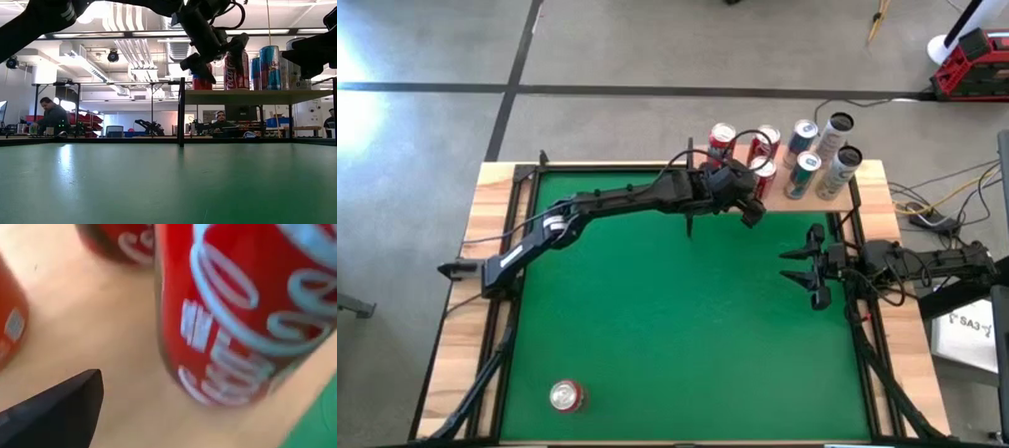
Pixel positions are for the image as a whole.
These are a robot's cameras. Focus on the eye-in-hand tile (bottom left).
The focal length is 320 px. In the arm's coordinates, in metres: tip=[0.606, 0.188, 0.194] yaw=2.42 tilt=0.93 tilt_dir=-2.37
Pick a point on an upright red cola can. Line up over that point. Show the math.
Upright red cola can: at (289, 267)
Where the gripper would land: (223, 383)
Error right in the picture ≈ 0.005 m
Error up in the picture ≈ 0.003 m
Picture right, in the arm's axes = (cos(yaw), sin(yaw)) = (cos(2.42), sin(2.42)) = (-0.751, 0.661)
Picture up, in the arm's axes = (-sin(yaw), cos(yaw)) = (-0.661, -0.751)
Move = error right · picture right + error up · picture up = 0.005 · (-0.751, 0.661) + 0.003 · (-0.661, -0.751) = (-0.006, 0.001) m
Target = tip + move = (0.606, 0.188) + (-0.006, 0.001) = (0.600, 0.189) m
Distance to move = √((-0.006)² + 0.001²) = 0.006 m
Lined up before the move (within 0.02 m)? 0.006 < 0.02, so yes
